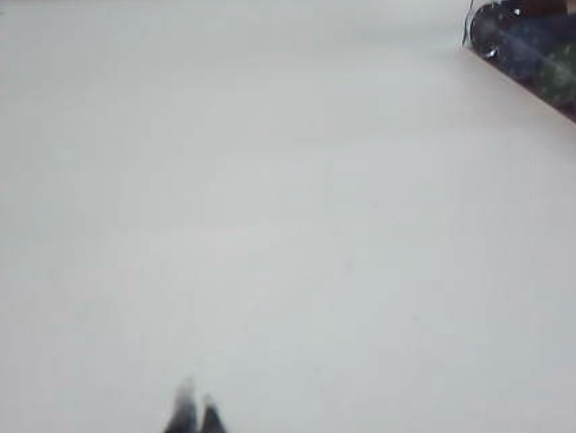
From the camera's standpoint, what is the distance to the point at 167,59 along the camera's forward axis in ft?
1.608

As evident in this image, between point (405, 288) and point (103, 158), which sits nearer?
point (405, 288)

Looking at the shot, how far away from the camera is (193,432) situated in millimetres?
87

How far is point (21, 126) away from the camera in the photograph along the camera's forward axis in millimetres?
406

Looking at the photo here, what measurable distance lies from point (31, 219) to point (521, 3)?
1.281ft

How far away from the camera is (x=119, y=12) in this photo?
0.562 meters

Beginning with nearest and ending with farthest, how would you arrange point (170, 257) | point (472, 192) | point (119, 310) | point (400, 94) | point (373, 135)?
point (119, 310) < point (170, 257) < point (472, 192) < point (373, 135) < point (400, 94)

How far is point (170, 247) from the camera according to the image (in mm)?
317

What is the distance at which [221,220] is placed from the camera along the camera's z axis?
0.335 meters

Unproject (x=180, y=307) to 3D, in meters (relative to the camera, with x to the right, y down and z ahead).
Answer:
(-0.050, 0.042, 0.286)

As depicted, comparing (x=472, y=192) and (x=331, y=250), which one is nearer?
(x=331, y=250)

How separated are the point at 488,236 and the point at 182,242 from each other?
16.1 centimetres

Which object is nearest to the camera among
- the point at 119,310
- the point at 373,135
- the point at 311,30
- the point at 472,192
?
the point at 119,310

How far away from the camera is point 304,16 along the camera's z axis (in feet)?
1.851

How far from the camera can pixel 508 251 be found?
0.323 meters

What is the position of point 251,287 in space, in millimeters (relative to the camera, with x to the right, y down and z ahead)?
(-18, 34, 297)

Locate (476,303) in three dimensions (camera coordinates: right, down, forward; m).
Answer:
(0.087, 0.040, 0.294)

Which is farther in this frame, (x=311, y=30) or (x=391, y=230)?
(x=311, y=30)

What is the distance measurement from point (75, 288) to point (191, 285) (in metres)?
0.056

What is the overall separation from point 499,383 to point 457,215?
0.108m

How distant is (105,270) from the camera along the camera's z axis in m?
0.304

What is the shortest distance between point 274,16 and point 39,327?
1.263ft
